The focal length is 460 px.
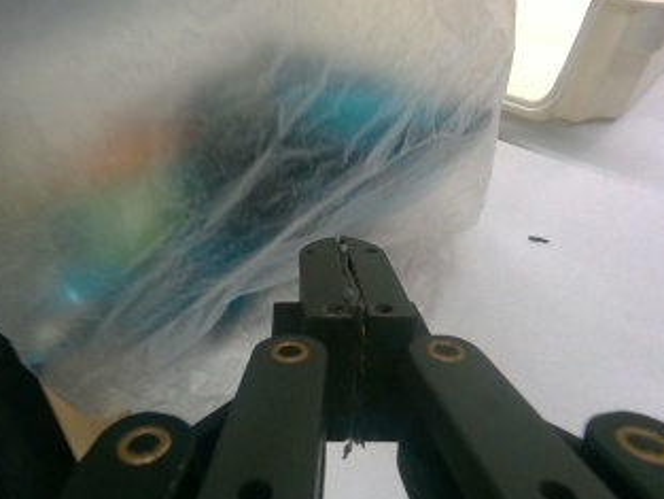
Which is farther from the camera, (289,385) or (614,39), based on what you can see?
(614,39)

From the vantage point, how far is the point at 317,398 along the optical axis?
6.2 centimetres

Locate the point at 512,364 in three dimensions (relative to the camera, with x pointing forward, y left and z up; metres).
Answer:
(0.204, -0.077, -0.049)

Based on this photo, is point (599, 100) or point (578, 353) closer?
point (578, 353)

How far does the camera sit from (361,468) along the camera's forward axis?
0.184m

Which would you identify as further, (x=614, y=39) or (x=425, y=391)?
(x=614, y=39)

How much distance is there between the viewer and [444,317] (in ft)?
0.728

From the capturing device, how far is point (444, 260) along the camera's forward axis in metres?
0.243

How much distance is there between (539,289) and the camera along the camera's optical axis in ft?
0.741

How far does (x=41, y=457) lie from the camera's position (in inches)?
11.25

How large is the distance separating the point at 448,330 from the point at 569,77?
160 millimetres

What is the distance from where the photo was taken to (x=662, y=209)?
249 mm

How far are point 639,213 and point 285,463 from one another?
0.850ft

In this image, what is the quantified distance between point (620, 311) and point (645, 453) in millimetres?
182

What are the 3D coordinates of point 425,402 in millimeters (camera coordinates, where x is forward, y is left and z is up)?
(66, -13, -22)

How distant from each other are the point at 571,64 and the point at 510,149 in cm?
5.4

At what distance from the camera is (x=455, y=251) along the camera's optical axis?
24.5cm
